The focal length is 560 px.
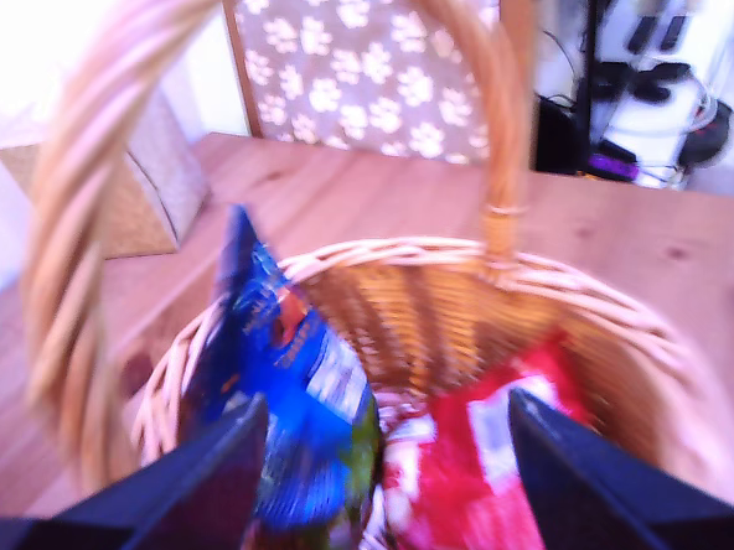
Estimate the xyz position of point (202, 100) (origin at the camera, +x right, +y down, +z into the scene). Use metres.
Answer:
(-0.193, -0.204, 0.666)

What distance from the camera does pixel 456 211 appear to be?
1.540 ft

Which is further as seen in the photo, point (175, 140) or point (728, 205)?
point (175, 140)

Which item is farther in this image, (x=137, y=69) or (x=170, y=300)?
(x=170, y=300)

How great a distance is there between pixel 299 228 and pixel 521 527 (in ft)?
1.11

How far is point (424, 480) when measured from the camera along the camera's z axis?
10.02 inches

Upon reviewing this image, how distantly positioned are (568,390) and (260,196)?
0.39 m

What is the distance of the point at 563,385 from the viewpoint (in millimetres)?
230

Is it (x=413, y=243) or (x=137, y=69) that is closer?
(x=137, y=69)

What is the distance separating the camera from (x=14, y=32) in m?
0.49

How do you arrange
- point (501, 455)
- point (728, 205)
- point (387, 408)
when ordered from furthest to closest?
1. point (728, 205)
2. point (387, 408)
3. point (501, 455)

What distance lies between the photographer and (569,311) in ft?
0.73

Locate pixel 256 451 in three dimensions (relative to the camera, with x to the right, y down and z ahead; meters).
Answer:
(-0.024, 0.038, 0.120)

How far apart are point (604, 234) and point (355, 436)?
25.4cm

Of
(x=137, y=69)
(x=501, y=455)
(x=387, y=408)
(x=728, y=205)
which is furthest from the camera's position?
(x=728, y=205)

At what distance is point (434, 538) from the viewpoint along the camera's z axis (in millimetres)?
228

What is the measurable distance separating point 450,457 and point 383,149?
381mm

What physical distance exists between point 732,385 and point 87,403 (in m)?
0.32

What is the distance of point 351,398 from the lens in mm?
275

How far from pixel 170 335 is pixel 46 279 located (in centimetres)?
31.6

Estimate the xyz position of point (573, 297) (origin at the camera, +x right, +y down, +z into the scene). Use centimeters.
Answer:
(8.2, 0.9, 22.2)

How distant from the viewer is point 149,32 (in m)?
0.12

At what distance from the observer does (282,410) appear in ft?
0.80
